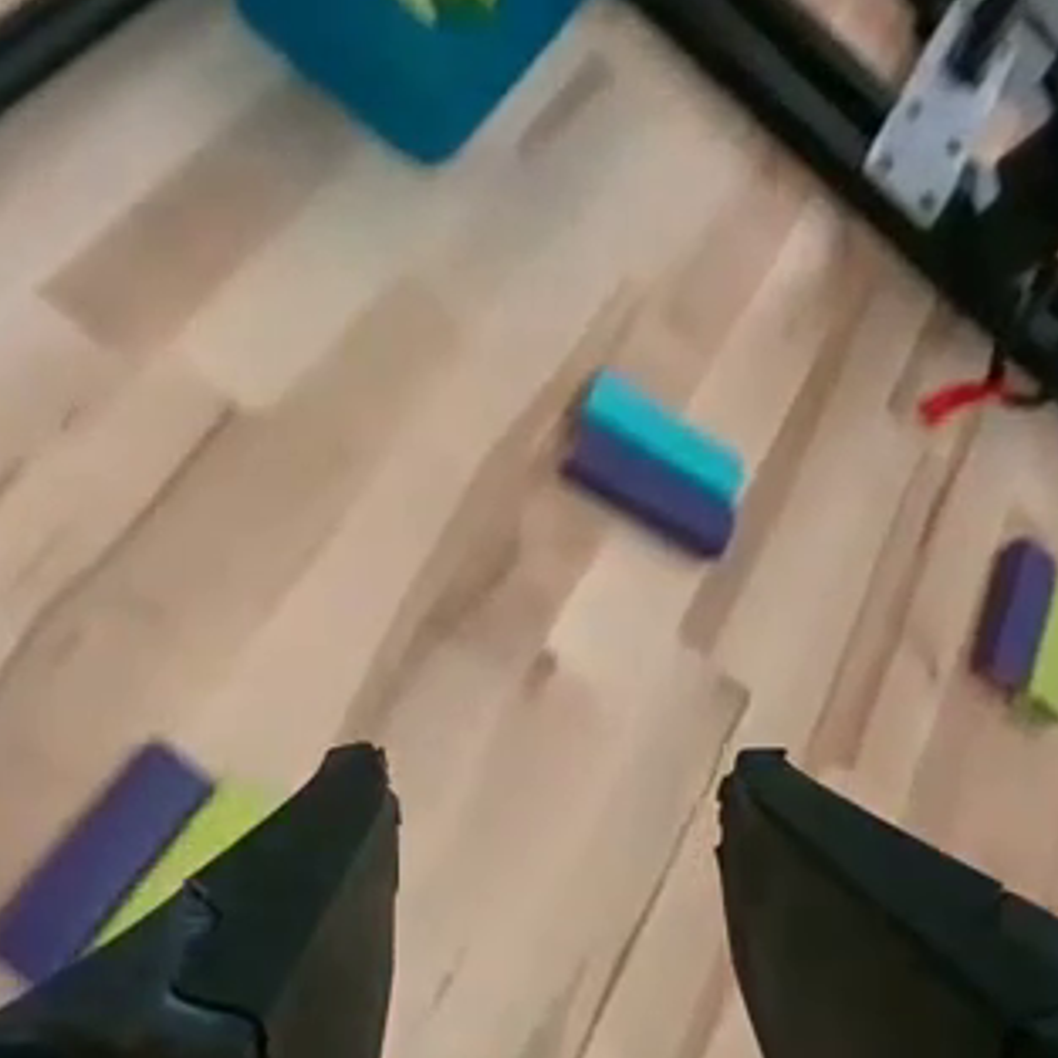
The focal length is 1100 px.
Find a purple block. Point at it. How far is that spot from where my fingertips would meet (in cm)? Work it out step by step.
Where the fingertips would meet: pixel (564, 797), depth: about 11.0 cm
Purple block: pixel (103, 853), depth: about 31.9 cm
Forward = object depth - fingertip depth = 31.9 - 11.0 = 20.9 cm
Right of the fingertips: about -11.5 cm
Down from the fingertips: about 5.3 cm
Distance = sqrt(forward^2 + right^2 + down^2) = sqrt(20.9^2 + (-11.5)^2 + 5.3^2) = 24.4 cm
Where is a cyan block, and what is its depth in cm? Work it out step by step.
Position in the image: (623, 410)
Edge pixels: (590, 393), (741, 476)
Apparent size = sqrt((741 - 590)^2 + (476 - 393)^2) = 172 px
Actual size: about 7.5 cm
Depth = focal length * actual size / apparent size = 1100 * 7.5 / 172 = 48.0 cm
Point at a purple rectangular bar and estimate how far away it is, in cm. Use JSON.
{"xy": [1019, 589], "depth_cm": 52.0}
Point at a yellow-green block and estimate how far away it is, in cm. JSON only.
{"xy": [1049, 698], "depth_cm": 50.7}
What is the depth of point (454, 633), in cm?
40.4
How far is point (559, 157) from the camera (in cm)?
49.7
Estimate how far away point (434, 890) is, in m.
0.371
